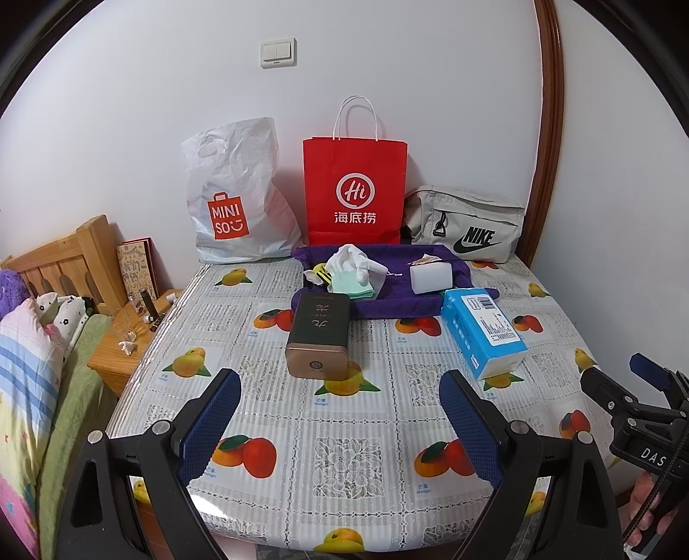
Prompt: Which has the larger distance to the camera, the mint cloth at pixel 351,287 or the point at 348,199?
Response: the point at 348,199

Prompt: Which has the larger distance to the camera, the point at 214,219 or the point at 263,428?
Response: the point at 214,219

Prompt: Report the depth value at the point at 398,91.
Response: approximately 0.505 m

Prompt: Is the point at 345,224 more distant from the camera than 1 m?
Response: no

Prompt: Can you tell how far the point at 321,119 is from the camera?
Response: approximately 0.550 m

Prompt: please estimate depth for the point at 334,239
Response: approximately 0.628 m

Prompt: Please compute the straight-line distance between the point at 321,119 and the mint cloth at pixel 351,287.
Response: approximately 0.444 m

